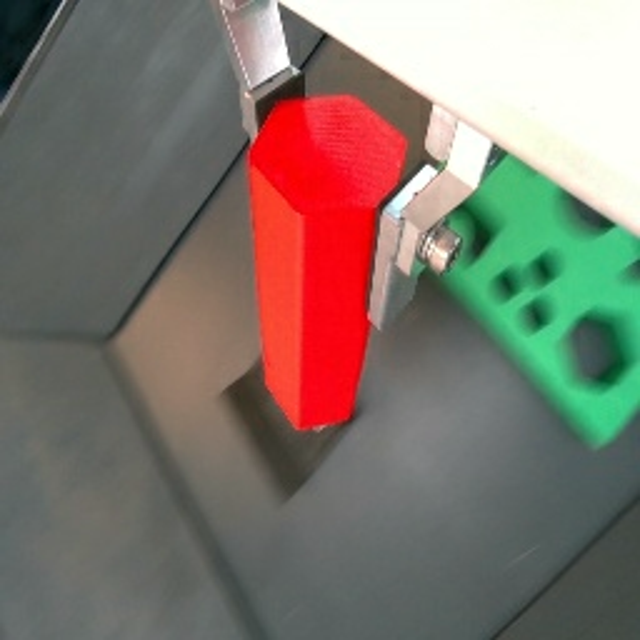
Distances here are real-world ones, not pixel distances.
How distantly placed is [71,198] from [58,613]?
353 millimetres

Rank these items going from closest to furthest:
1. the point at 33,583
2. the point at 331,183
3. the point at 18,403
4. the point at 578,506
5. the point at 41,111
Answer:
1. the point at 331,183
2. the point at 578,506
3. the point at 33,583
4. the point at 41,111
5. the point at 18,403

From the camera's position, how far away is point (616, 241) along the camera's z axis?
0.332 metres

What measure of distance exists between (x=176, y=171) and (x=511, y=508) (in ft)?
1.566

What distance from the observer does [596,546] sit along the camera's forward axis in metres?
0.355

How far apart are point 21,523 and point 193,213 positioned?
33.4cm

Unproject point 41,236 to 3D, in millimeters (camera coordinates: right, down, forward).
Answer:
(-340, -79, 484)

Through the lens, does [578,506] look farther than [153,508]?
No

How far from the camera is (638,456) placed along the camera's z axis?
14.07 inches

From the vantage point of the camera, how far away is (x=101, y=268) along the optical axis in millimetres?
512

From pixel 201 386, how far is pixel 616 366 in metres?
0.446

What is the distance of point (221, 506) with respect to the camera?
482 mm

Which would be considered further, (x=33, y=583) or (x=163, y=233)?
(x=163, y=233)

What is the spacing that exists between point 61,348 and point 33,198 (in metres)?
0.152

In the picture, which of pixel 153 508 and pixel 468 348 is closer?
pixel 468 348

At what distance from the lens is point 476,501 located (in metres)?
0.396

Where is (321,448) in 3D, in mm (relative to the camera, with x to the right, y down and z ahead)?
(10, 109, 441)

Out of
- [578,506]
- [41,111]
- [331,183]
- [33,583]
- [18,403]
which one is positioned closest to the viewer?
[331,183]

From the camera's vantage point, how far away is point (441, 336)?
41.7 cm

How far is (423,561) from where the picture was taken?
0.407 m

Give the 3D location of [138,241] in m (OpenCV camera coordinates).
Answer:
(-0.228, -0.077, 0.510)

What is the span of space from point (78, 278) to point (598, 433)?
59.1 cm

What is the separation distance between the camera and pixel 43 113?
0.442 metres
